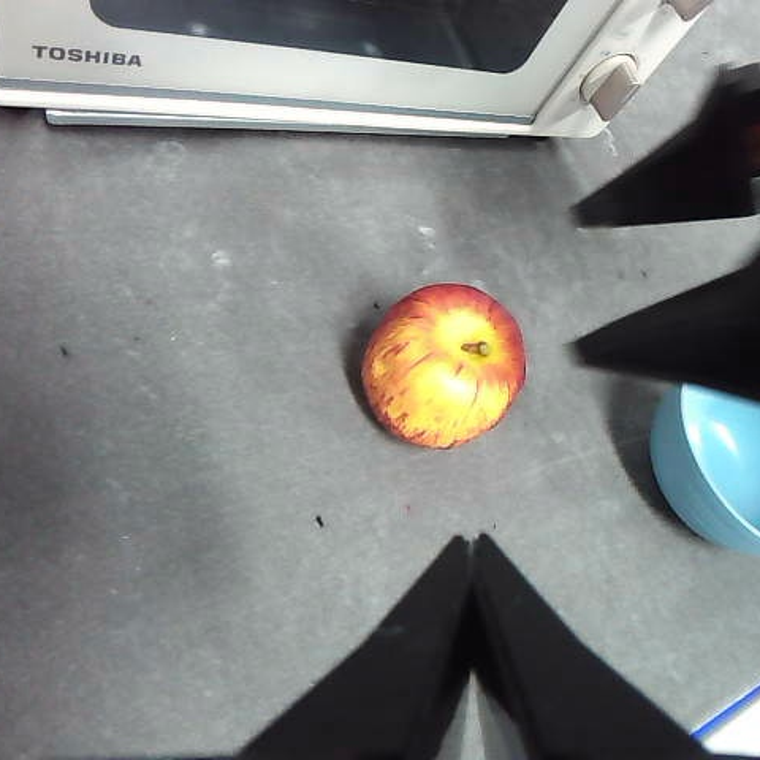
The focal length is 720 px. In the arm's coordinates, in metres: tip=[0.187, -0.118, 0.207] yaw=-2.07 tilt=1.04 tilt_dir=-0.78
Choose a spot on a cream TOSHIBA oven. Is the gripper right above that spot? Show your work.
Cream TOSHIBA oven: at (273, 65)
Spot straight below the gripper: (250, 736)
Error right in the image ≈ -0.053 m (as if seen from straight overhead; perspective puts the point's pixel right of the landing spot)
Error up in the image ≈ 0.273 m
Image right, in the arm's axes = (cos(yaw), sin(yaw)) = (cos(-2.07), sin(-2.07)) = (-0.479, -0.878)
Image up, in the arm's axes = (-sin(yaw), cos(yaw)) = (0.878, -0.479)
Move = error right · image right + error up · image up = -0.053 · (-0.479, -0.878) + 0.273 · (0.878, -0.479) = (0.265, -0.084) m
New position = tip + move = (0.187, -0.118) + (0.265, -0.084) = (0.452, -0.202) m
Length of the move = √(0.265² + (-0.084)²) = 0.278 m
Lined up (within 0.02 m)? 0.278 ≥ 0.02, so no
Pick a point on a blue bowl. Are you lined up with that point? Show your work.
Blue bowl: at (754, 477)
Spot straight below the gripper: (250, 736)
Error right in the image ≈ 0.276 m
Error up in the image ≈ 0.162 m
Image right, in the arm's axes = (cos(yaw), sin(yaw)) = (cos(-2.07), sin(-2.07)) = (-0.479, -0.878)
Image up, in the arm's axes = (-sin(yaw), cos(yaw)) = (0.878, -0.479)
Move = error right · image right + error up · image up = 0.276 · (-0.479, -0.878) + 0.162 · (0.878, -0.479) = (0.010, -0.320) m
New position = tip + move = (0.187, -0.118) + (0.010, -0.320) = (0.197, -0.438) m
Length of the move = √(0.010² + (-0.320)²) = 0.320 m
Lined up (within 0.02 m)? 0.320 ≥ 0.02, so no
